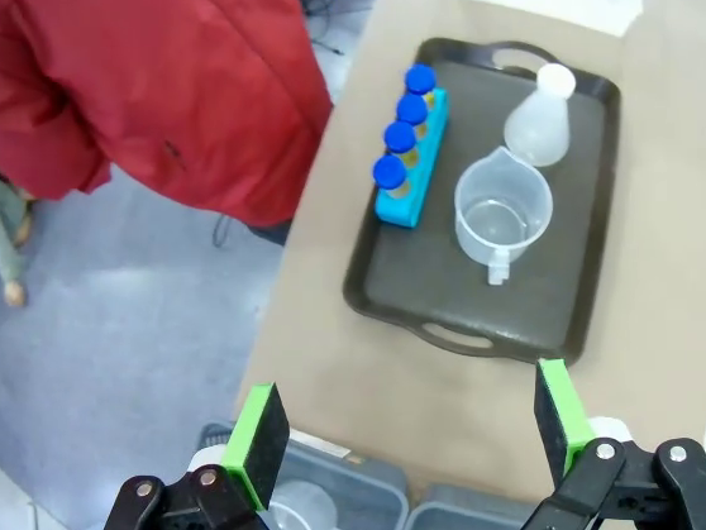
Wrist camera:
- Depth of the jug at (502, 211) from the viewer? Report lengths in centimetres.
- It's about 53.7 cm away.
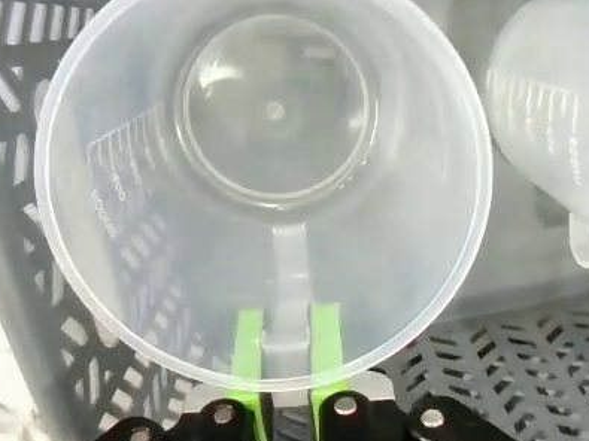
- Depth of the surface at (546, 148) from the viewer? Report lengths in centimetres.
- It's about 16.0 cm away.
